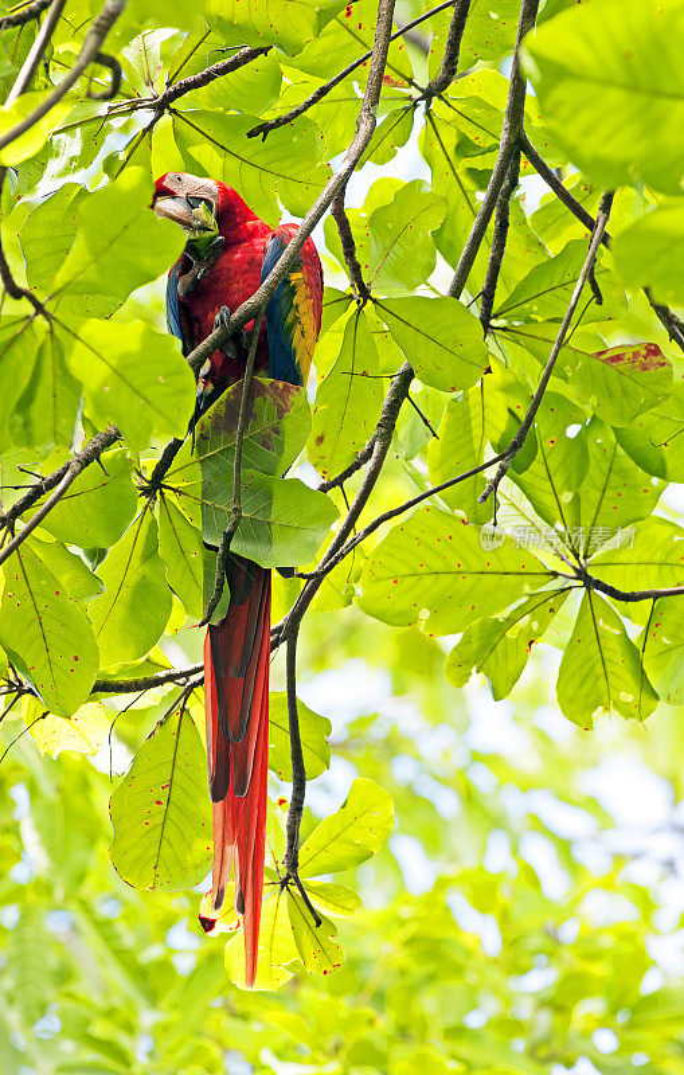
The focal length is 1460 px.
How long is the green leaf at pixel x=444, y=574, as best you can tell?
Around 0.18m long.

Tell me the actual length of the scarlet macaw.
0.87m.

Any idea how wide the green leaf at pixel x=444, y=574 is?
Something like 0.12m.

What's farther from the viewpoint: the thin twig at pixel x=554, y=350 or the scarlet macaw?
The scarlet macaw is further away.

